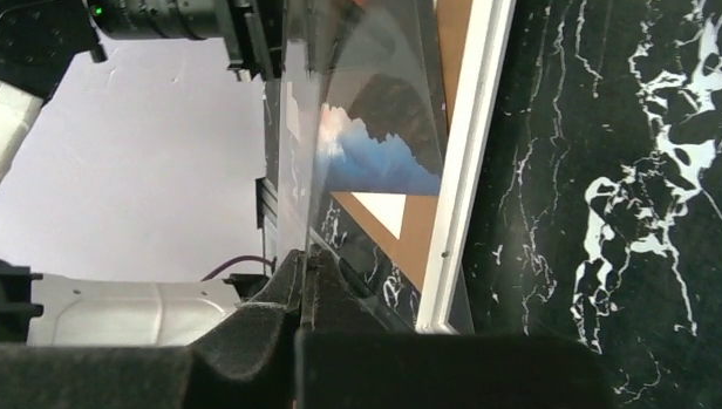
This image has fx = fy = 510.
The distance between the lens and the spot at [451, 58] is 38 cm.
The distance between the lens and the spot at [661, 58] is 25 cm.
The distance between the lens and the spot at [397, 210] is 48 cm.
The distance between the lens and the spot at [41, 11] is 31 cm.
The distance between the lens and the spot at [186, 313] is 49 cm.
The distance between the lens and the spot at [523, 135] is 33 cm.
